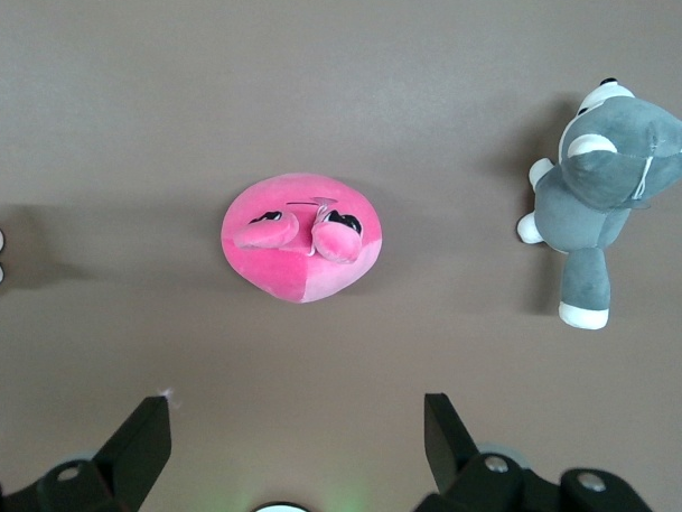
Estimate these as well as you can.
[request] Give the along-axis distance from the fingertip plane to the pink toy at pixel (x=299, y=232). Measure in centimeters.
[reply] 26.7 cm
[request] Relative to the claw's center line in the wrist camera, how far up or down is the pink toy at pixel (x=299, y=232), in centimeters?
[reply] up by 4.1 cm
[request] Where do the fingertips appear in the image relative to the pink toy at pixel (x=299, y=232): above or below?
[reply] below
